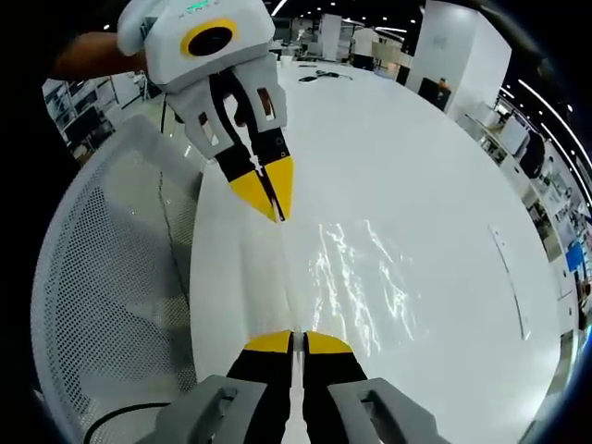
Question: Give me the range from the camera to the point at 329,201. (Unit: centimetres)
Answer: Around 27.1 centimeters.

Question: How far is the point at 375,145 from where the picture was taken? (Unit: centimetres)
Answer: Around 37.0 centimeters.

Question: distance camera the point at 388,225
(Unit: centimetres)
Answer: Around 25.8 centimeters.

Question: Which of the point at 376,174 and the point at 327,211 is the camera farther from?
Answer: The point at 376,174.

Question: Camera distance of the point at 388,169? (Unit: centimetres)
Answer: Around 32.8 centimeters.

